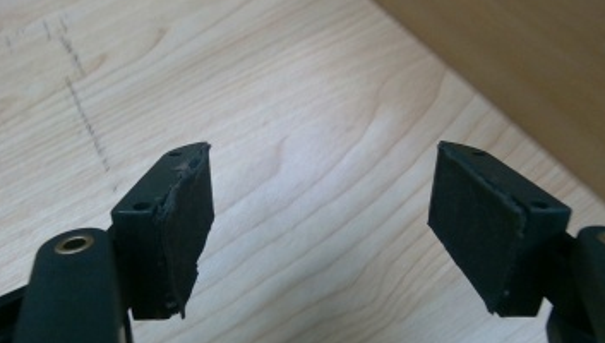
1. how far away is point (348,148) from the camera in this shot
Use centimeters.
15.9 cm
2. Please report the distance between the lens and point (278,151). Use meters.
0.159 m
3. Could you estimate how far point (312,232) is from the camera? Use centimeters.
14.1 cm
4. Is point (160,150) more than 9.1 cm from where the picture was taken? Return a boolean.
True
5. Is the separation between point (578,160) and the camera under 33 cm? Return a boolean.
True
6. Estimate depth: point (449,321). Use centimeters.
12.5 cm
